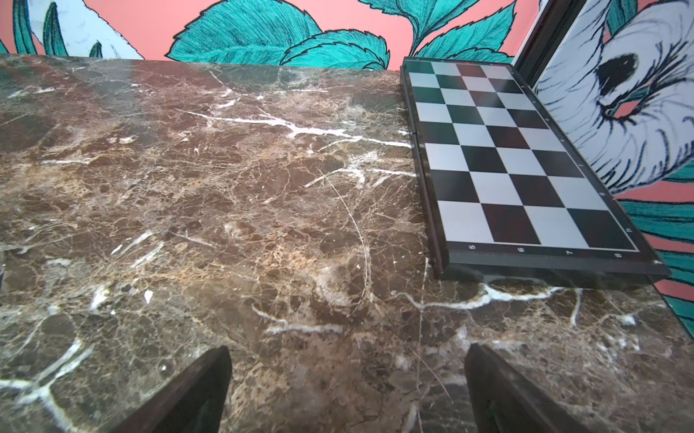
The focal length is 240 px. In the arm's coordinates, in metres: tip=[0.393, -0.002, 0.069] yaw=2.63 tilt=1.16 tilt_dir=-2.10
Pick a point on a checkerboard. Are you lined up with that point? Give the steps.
Checkerboard: at (517, 197)
Going straight down, the gripper lands at: (339, 385)
Gap right in the image ≈ 0.129 m
Gap up in the image ≈ 0.109 m
Image right, in the arm's axes = (cos(yaw), sin(yaw)) = (cos(2.63), sin(2.63)) = (-0.872, 0.490)
Image up, in the arm's axes = (-sin(yaw), cos(yaw)) = (-0.490, -0.872)
Move = gap right × image right + gap up × image up = 0.129 × (-0.872, 0.490) + 0.109 × (-0.490, -0.872) = (-0.166, -0.032) m
Goal = tip + move = (0.393, -0.002) + (-0.166, -0.032) = (0.227, -0.034) m
Distance to move = √((-0.166)² + (-0.032)²) = 0.169 m
Lined up (within 0.02 m)? 0.169 ≥ 0.02, so no
